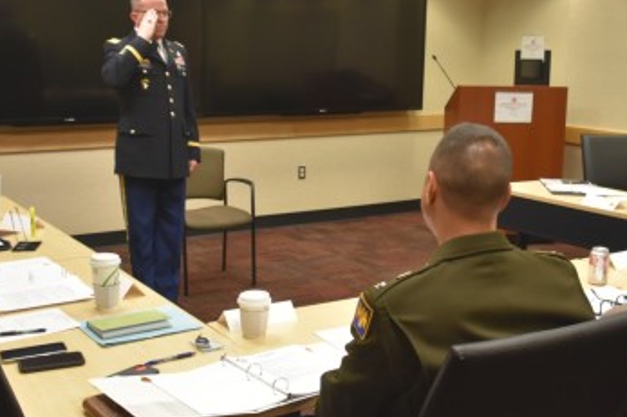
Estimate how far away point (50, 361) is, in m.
2.004
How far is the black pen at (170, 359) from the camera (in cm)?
205.1
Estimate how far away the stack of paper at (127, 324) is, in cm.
225.4
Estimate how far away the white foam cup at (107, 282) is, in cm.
239.6
